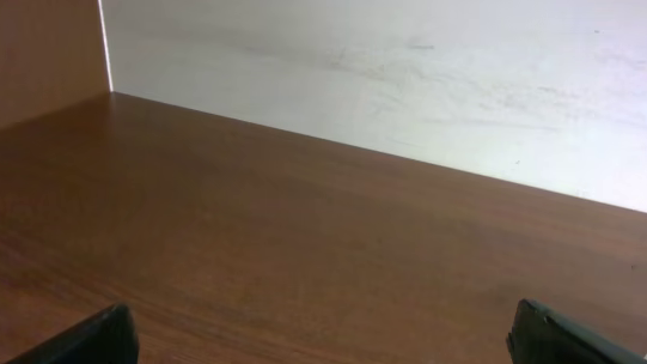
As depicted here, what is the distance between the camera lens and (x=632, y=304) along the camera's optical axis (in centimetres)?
38.0

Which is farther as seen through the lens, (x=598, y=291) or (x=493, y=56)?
(x=493, y=56)

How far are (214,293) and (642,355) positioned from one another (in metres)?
0.370

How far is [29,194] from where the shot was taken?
0.413 metres

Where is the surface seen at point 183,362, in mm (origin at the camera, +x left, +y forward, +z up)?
(97, 268, -125)

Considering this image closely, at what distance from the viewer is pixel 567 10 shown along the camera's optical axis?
1.596 feet

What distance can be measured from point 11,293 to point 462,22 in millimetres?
573

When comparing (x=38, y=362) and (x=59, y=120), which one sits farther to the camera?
(x=59, y=120)

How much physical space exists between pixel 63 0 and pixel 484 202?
0.712 meters

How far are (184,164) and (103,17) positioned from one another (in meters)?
0.366

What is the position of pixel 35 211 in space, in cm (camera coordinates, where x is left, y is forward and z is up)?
(29.0, 39.0, -3.0)

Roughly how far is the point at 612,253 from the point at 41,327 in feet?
1.910

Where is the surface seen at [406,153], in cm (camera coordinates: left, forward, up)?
(-13.3, 62.8, 4.5)

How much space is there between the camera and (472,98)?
1.850 feet

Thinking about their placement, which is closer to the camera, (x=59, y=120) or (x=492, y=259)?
(x=492, y=259)

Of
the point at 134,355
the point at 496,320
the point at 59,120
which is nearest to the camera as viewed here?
the point at 134,355

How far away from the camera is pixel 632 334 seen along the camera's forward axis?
344 millimetres

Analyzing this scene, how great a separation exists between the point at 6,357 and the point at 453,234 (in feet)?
1.363

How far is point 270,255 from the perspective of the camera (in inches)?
14.89

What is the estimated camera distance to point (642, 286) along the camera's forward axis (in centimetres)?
40.8

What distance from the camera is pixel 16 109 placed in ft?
1.872

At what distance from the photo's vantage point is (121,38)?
682 mm

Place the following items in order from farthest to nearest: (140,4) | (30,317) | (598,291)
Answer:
1. (140,4)
2. (598,291)
3. (30,317)
